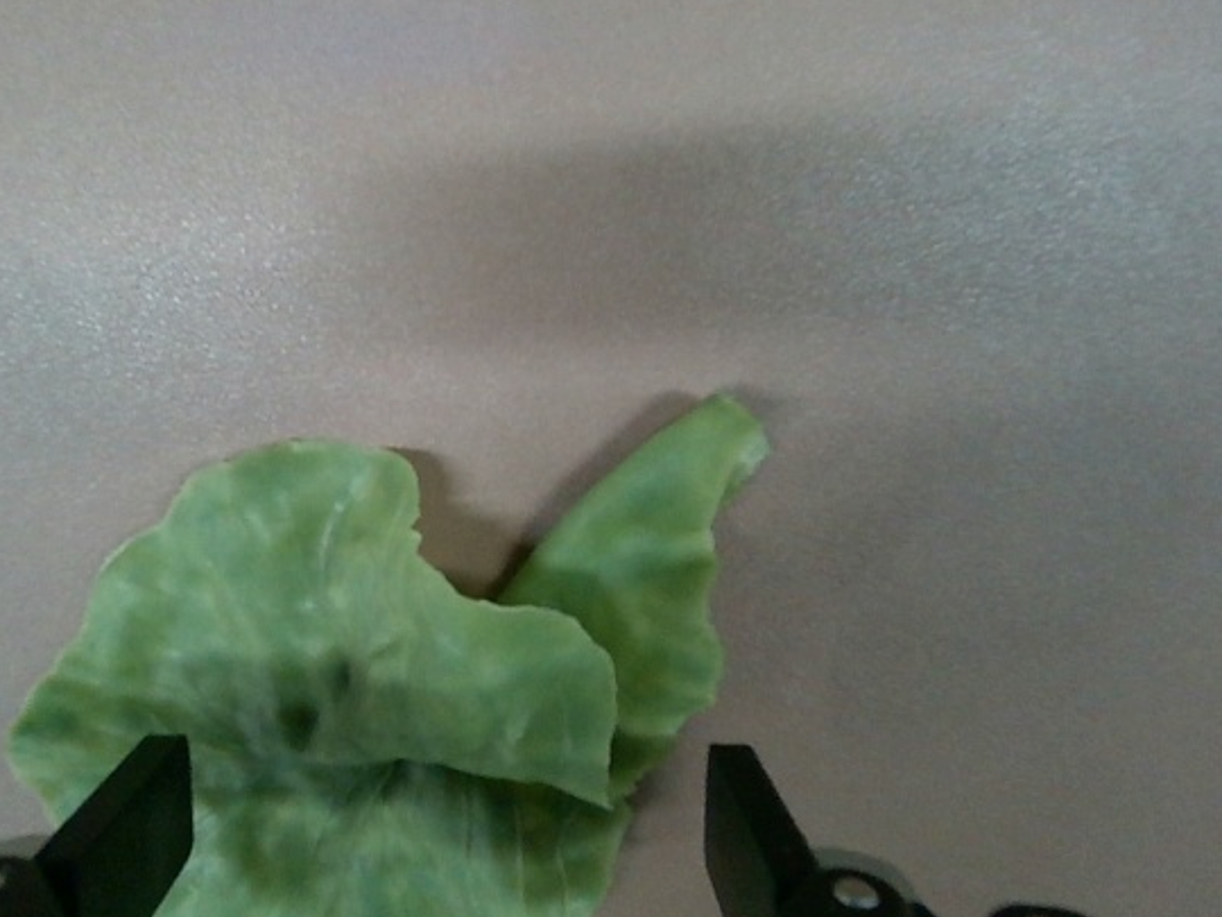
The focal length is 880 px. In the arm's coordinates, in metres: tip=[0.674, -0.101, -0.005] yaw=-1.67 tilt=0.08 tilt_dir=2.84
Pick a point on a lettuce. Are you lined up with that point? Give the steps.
Lettuce: pixel (360, 739)
Going straight down, the gripper lands at: (449, 785)
Offset right in the image ≈ -0.015 m
Offset up in the image ≈ 0.016 m
Image right, in the arm's axes = (cos(yaw), sin(yaw)) = (cos(-1.67), sin(-1.67)) = (-0.099, -0.995)
Image up, in the arm's axes = (-sin(yaw), cos(yaw)) = (0.995, -0.099)
Move = offset right · image right + offset up · image up = -0.015 · (-0.099, -0.995) + 0.016 · (0.995, -0.099) = (0.017, 0.013) m
New position = tip + move = (0.674, -0.101) + (0.017, 0.013) = (0.691, -0.088) m
Distance to move = √(0.017² + 0.013²) = 0.021 m
Lined up (within 0.02 m)? 0.021 ≥ 0.02, so no
